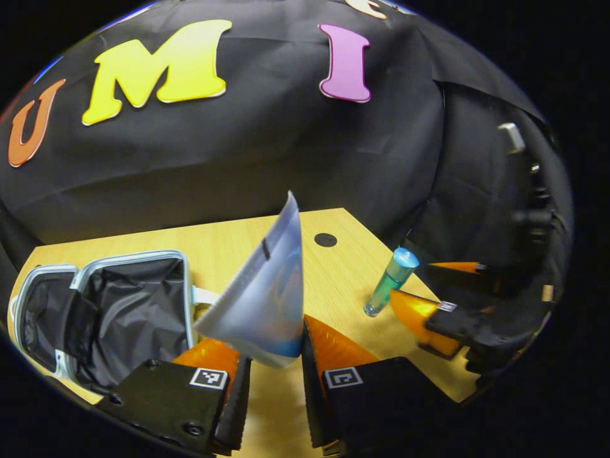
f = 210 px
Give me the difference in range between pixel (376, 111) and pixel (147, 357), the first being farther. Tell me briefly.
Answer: Pixel (376, 111) is farther by 10.8 inches.
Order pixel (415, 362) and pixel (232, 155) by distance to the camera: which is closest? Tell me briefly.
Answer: Going with pixel (415, 362).
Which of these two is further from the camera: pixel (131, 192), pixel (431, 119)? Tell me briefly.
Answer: Pixel (431, 119) is the farther one.
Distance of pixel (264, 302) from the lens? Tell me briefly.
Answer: It's about 2.6 inches away.
